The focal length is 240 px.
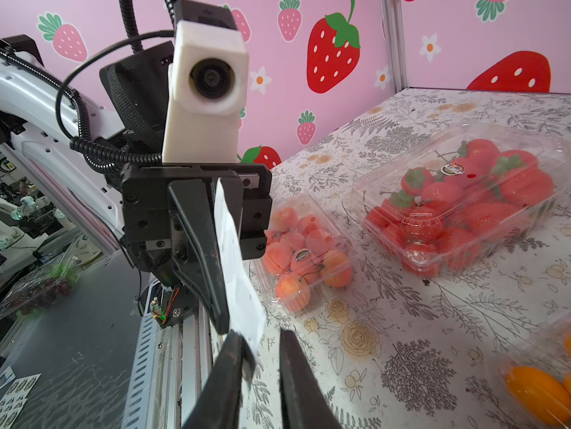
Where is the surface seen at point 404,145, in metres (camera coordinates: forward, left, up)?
(0.553, -0.254, 0.140)

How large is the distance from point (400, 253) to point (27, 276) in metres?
0.931

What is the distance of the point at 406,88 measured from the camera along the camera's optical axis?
77.4cm

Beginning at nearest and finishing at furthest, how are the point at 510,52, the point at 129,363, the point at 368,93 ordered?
the point at 129,363
the point at 510,52
the point at 368,93

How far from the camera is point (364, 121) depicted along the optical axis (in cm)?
71.5

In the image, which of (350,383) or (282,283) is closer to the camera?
(350,383)

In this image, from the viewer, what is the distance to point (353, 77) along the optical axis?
2.534ft

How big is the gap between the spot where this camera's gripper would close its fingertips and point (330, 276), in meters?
0.217

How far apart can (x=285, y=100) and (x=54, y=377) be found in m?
0.797

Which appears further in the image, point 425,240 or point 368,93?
point 368,93

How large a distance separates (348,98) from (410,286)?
0.642m

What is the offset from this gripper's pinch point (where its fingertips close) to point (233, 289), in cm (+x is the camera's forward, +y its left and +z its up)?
(0.5, 1.2, 1.9)

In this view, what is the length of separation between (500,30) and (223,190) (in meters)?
0.711

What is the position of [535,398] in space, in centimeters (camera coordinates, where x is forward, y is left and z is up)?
(19.2, -17.3, -12.0)

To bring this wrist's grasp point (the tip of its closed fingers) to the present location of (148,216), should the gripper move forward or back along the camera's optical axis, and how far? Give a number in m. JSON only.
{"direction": "forward", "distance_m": 0.059}

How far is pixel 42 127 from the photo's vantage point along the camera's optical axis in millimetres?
276

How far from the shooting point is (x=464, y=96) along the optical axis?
1.987ft

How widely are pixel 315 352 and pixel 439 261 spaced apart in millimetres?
165

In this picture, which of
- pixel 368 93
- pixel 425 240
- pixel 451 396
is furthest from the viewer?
pixel 368 93

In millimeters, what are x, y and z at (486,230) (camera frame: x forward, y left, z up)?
(271, -202, -15)

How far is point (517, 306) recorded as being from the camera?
0.267m

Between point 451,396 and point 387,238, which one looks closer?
point 451,396

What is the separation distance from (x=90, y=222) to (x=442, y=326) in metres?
0.799

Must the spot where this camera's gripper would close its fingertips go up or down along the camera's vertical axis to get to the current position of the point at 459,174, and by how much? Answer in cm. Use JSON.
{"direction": "up", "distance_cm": 9.2}

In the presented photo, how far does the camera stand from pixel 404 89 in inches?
30.47

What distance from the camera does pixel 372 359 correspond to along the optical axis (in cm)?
26.9

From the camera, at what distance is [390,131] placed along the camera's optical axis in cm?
61.7
